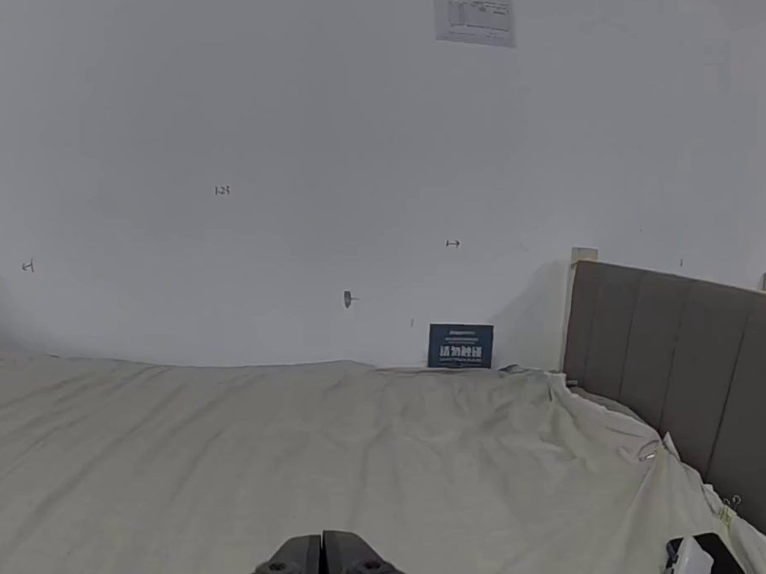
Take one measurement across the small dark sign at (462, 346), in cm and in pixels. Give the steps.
Real size ≈ 17.6 cm
Opposite edges: (429, 346), (492, 347)
Size in the image = √((492 − 429)² + (347 − 346)²) = 63 px
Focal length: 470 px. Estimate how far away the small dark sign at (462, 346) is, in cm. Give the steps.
Distance from the camera = focal length × real size / size in the image = 470 × 17.6 / 63 = 131.3 cm
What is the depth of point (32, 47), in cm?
110.9
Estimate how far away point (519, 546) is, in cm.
48.3
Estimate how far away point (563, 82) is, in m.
1.086
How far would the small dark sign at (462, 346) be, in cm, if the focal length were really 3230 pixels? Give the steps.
Distance from the camera = focal length × real size / size in the image = 3230 × 17.6 / 63 = 902.3 cm
